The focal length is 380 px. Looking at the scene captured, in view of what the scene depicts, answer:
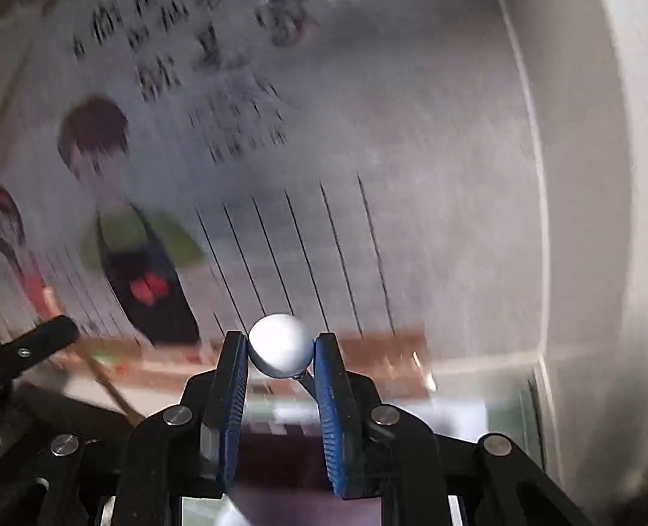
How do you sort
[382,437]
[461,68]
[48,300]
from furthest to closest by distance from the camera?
[48,300]
[461,68]
[382,437]

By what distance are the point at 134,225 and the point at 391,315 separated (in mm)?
364

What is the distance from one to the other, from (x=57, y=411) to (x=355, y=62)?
2.790 ft

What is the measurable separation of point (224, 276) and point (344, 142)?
0.235 metres

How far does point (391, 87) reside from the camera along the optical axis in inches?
12.61

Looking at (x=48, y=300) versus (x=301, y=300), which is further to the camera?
(x=48, y=300)

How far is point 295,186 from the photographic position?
0.392 m

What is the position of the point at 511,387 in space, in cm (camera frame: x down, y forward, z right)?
(15.8, 41.9, 24.1)

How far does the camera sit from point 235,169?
400 millimetres

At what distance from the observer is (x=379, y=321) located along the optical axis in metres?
0.443

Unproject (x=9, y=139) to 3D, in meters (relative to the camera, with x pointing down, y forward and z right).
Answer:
(-0.223, 0.481, -0.569)

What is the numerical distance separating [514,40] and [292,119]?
0.770 feet

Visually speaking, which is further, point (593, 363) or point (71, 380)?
point (71, 380)

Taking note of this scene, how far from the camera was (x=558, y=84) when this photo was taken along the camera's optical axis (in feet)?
0.670

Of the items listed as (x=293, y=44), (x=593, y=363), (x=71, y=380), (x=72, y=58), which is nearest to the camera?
(x=593, y=363)

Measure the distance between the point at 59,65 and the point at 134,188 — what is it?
0.234 metres

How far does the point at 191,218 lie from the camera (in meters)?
0.447

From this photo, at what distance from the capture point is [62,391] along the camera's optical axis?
68.7cm

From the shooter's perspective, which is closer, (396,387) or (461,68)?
(461,68)

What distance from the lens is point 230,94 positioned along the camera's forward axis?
36.0 cm

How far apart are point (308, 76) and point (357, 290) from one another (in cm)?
23.9

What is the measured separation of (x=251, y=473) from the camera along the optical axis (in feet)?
1.067

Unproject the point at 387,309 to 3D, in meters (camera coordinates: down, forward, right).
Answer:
(0.054, 0.433, 0.074)
